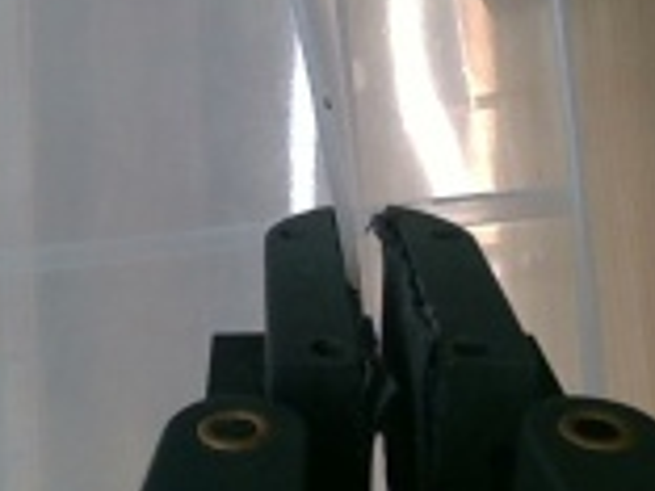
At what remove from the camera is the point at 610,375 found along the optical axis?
0.872 feet

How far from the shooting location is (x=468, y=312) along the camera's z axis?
0.090 metres

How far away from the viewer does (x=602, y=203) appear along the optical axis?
27.0cm

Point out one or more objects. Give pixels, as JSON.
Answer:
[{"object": "box", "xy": [333, 153]}]

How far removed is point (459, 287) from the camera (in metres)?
0.095

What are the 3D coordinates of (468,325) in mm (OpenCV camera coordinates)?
(13, 8, 88)

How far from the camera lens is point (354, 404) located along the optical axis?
8.3 centimetres

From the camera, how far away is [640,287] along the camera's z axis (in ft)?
0.868

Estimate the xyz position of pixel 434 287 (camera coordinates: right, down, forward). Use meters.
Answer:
(0.011, 0.004, 0.094)

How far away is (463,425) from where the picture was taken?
0.081 m

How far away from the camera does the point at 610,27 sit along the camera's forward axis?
0.271 m
